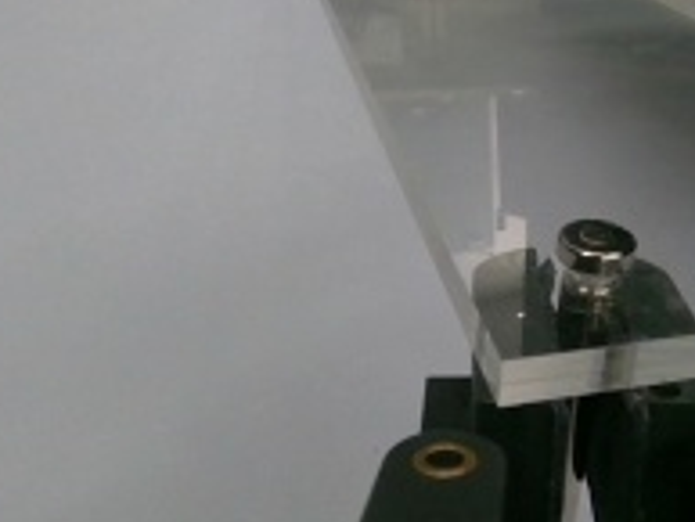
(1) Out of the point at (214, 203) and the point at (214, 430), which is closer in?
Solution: point at (214, 430)
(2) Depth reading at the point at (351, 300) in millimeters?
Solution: 169
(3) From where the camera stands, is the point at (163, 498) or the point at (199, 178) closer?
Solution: point at (163, 498)
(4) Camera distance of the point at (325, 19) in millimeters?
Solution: 243
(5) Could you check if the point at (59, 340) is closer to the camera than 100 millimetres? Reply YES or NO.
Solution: NO.
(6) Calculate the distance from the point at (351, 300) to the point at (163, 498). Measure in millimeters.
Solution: 55
